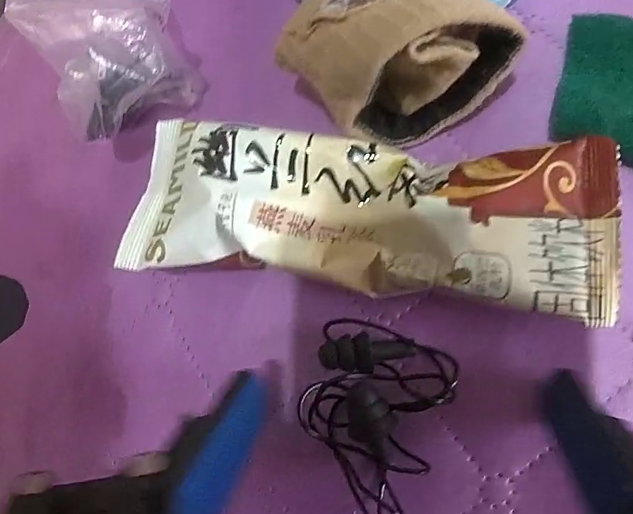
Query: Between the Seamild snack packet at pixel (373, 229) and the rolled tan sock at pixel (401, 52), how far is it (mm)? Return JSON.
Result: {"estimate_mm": 54}
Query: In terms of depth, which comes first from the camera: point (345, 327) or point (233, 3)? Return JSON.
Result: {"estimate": "point (345, 327)"}
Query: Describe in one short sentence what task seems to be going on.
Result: A gripper seems to be reaching for the dark corded earplugs among scattered items.
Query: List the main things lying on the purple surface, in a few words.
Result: Snack packet, corded earplugs, tan fabric item, clear plastic bag, green cloth
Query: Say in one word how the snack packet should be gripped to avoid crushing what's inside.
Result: Gently
